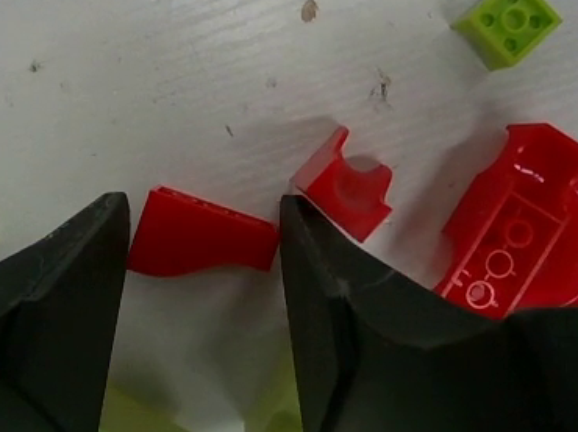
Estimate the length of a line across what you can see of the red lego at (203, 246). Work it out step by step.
Physical size ≈ 3.2 cm
Edge pixels: (138, 225), (270, 269)
Apparent size = √((270 - 138)² + (269 - 225)²) = 139 px
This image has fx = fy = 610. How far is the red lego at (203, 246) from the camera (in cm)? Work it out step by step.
Distance from the camera = focal length · physical size / apparent size = 610 · 3.2 / 139 = 14.0 cm
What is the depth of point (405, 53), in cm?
15.3
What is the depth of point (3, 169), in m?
0.154
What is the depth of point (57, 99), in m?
0.154
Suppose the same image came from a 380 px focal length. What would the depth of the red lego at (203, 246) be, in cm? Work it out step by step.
Distance from the camera = focal length · physical size / apparent size = 380 · 3.2 / 139 = 8.7 cm
